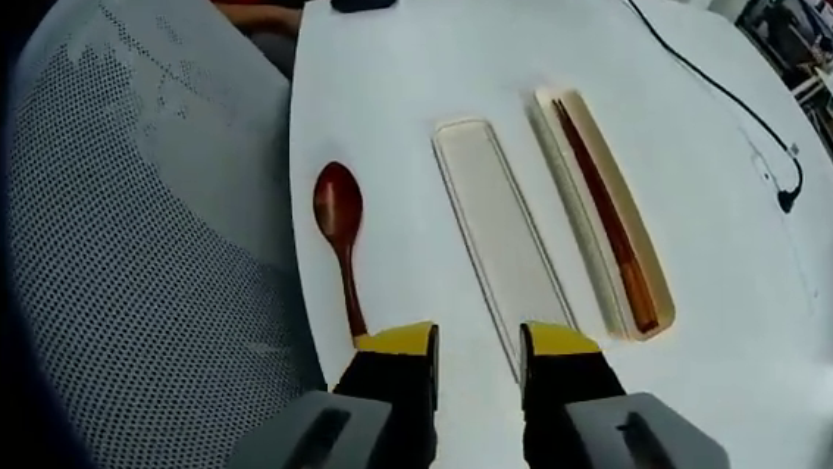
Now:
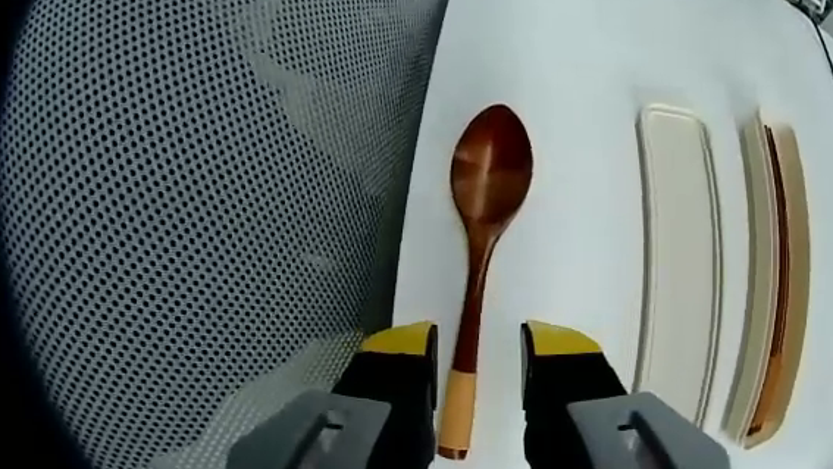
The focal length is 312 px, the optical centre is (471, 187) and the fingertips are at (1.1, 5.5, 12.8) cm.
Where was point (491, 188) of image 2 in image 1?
[337, 217]
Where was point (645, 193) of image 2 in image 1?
[447, 189]
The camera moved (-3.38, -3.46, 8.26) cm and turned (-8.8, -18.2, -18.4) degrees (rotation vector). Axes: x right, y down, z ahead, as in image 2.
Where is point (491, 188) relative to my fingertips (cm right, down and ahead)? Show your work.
In image 1: (337, 217)
Lens distortion: small
With the camera's turn undone = (337, 217) rotated by (8.8, 18.2, 18.4) degrees = (447, 143)
Shift in y = 143 - 188 = -45 px
Pixels from centre = 143 - 187 = -44 px
Depth = (focal length * move down - pixels from centre * move ahead) / shift = (312 * (-3.46) - (-44) * 8.26) / (-45) = (-1079.52 - (-363.44)) / (-45) = -716.08 / (-45) = 15.9 cm
Right of the camera = (x - centre x) * depth / focal length = (491 - 471) * 15.9 / 312 = 1.0 cm
Down from the camera = (y - centre y) * depth / focal length = (188 - 187) * 15.9 / 312 = 0.1 cm
Offset = (right, down, depth) - fingertips = (1.0, 0.1, 15.9) - (1.1, 5.5, 12.8) = (-0.1, -5.4, 3.1) cm
Is that point where the fingertips would close? no
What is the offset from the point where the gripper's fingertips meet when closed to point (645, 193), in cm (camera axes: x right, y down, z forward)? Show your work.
In image 1: (447, 189)
Lens distortion: too large to triangulate
Estimated depth ~ 15.7 cm
Right of the camera ~ 9.8 cm
Down from the camera ~ 0.3 cm
Offset = (right, down, depth) - fingertips = (9.8, 0.3, 15.7) - (1.1, 5.5, 12.8) = (8.7, -5.2, 2.9) cm
Is that point where the fingertips would close? no
